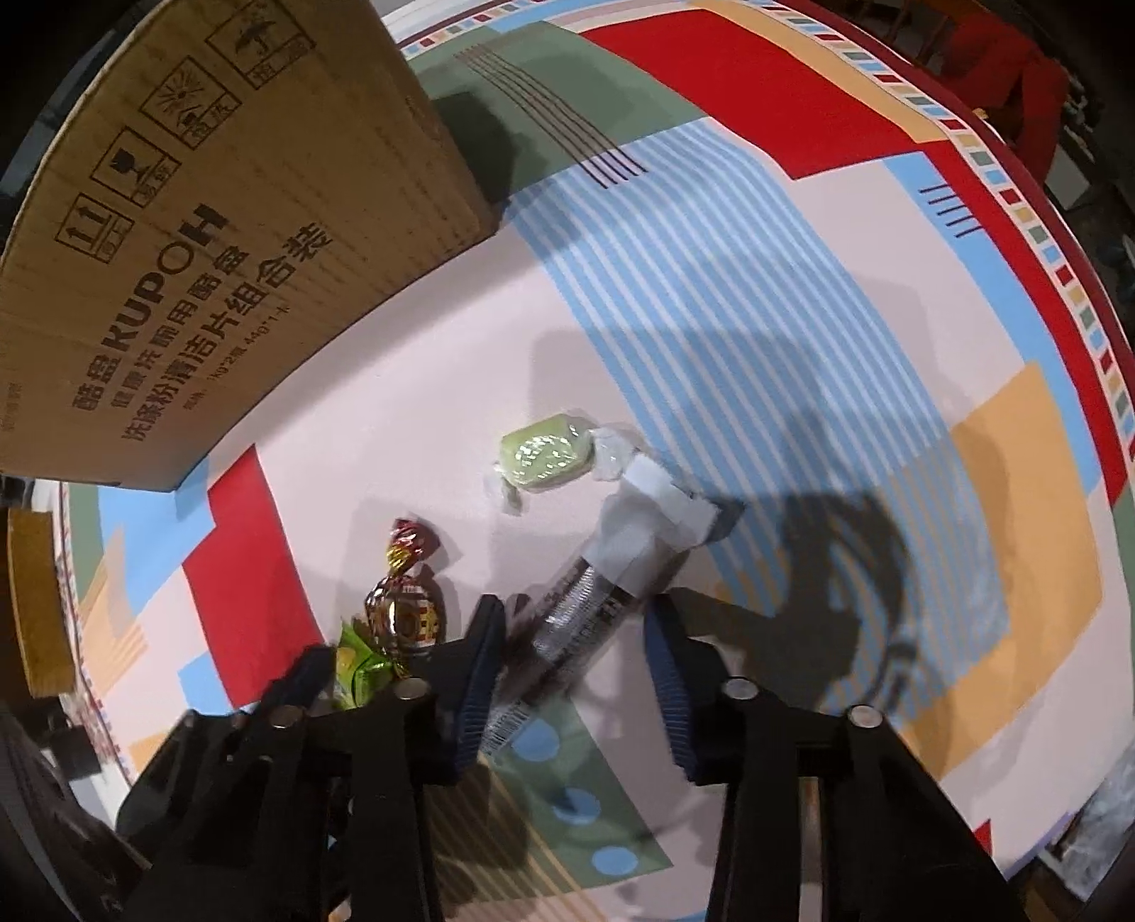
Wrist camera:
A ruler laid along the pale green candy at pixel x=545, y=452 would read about 0.029 m.
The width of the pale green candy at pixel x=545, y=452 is 0.019 m.
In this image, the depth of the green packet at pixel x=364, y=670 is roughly 0.123 m.
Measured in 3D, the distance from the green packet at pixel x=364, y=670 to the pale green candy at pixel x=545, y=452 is 0.093 m.
